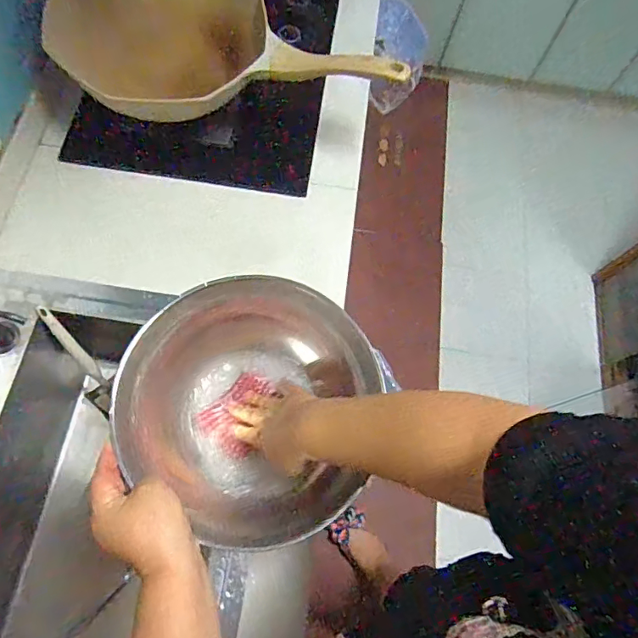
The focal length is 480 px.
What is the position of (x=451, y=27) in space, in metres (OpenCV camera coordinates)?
(0.481, -1.059, 1.771)

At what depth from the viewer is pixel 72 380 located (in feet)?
2.710

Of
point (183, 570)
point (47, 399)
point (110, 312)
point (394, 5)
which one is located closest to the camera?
point (183, 570)

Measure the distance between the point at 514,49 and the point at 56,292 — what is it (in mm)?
1763

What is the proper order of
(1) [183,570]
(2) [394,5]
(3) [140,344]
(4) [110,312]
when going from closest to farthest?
(1) [183,570] < (3) [140,344] < (4) [110,312] < (2) [394,5]

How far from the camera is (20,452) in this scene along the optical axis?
2.416 feet

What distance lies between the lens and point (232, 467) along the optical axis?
608mm

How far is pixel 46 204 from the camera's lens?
0.746 m

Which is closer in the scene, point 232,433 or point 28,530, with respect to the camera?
point 232,433

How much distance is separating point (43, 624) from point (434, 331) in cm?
125.6

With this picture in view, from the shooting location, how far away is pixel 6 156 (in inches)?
28.97

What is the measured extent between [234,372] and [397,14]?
930 millimetres

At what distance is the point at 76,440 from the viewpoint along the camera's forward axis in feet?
2.629

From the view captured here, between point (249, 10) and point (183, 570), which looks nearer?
point (183, 570)

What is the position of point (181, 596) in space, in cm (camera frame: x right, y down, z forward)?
(-11.2, 22.7, 39.1)

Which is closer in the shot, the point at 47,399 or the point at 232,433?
the point at 232,433

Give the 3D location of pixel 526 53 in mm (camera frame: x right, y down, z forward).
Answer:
(735, -941, 1739)

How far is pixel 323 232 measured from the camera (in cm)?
79.0

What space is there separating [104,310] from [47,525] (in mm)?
357

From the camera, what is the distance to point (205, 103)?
0.704 m

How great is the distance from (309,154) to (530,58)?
1.401 metres

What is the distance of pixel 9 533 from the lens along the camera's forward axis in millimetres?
701

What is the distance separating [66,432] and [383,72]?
0.754 meters
